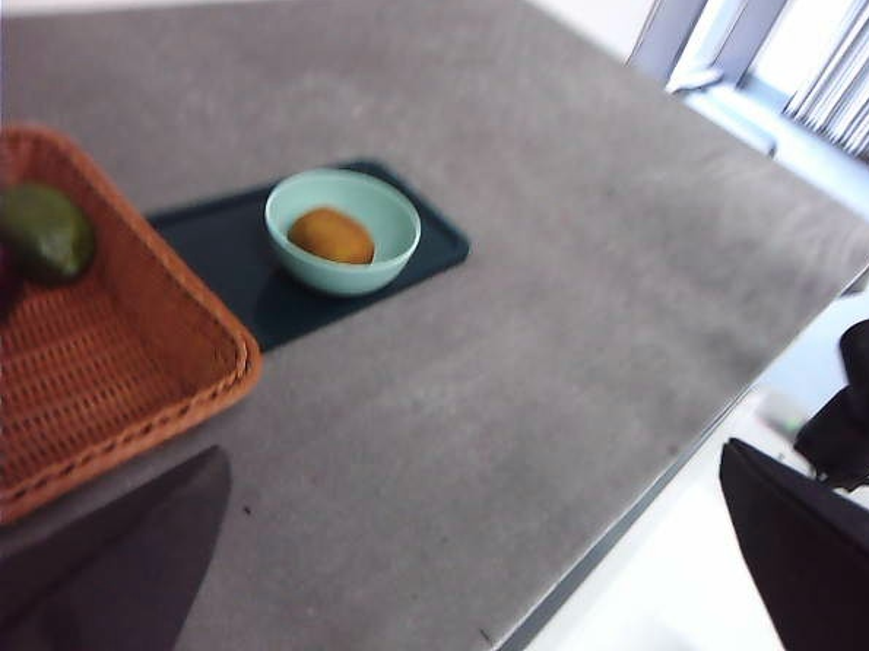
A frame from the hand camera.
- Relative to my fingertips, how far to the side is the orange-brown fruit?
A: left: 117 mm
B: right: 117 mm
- A
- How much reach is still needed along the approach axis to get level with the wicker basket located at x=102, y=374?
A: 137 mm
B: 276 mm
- B
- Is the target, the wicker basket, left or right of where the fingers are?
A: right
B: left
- B
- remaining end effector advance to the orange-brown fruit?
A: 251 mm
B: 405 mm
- B
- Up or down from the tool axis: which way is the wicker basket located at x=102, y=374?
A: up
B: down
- B
